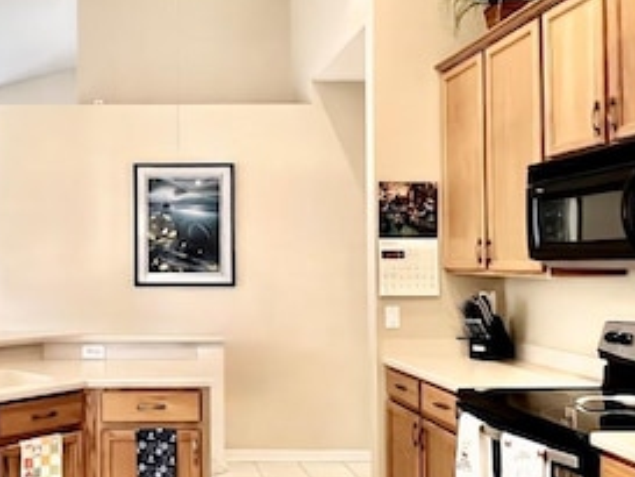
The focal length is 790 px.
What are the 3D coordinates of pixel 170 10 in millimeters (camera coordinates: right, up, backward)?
(-1214, 1844, -6485)

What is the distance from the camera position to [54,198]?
5.60 meters

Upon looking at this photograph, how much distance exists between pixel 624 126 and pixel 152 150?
3614 millimetres

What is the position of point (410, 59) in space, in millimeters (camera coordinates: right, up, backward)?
(469, 934, -4326)

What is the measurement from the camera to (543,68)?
3395 millimetres

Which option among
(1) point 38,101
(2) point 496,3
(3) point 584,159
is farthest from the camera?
(1) point 38,101

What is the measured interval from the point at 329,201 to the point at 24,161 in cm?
222

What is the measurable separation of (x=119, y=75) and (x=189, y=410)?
3854mm

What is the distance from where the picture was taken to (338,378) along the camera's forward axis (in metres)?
5.75

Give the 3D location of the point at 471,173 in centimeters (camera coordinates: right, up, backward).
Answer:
(73, 31, -400)

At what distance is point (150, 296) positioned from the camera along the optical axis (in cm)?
563

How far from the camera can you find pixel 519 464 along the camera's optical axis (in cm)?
256

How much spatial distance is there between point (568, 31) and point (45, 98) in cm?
693

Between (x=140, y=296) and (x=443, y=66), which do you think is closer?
(x=443, y=66)

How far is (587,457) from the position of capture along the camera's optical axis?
232cm

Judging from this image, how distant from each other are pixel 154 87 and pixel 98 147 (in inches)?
39.8

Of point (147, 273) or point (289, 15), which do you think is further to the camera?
point (289, 15)

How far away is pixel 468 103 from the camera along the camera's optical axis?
4039 mm

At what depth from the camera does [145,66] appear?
646 centimetres

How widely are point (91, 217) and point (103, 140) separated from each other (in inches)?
22.1

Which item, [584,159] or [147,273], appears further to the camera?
[147,273]

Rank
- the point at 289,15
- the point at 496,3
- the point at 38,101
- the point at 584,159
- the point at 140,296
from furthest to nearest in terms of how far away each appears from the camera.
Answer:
the point at 38,101, the point at 289,15, the point at 140,296, the point at 496,3, the point at 584,159

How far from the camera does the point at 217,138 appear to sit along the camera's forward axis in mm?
5725
